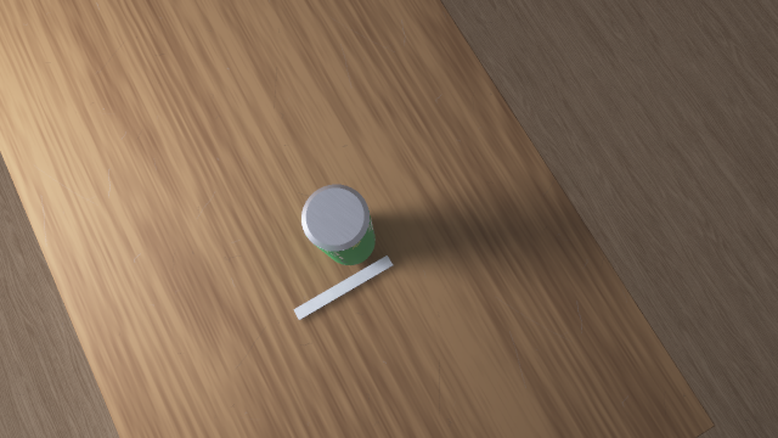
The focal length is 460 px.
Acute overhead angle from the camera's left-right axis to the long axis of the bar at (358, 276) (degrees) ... 30°
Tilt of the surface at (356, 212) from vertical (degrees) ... 89°
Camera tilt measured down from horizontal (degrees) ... 79°
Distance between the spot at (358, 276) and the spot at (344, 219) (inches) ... 5.2 in
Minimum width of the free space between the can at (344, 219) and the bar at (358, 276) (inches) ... 0.3 in
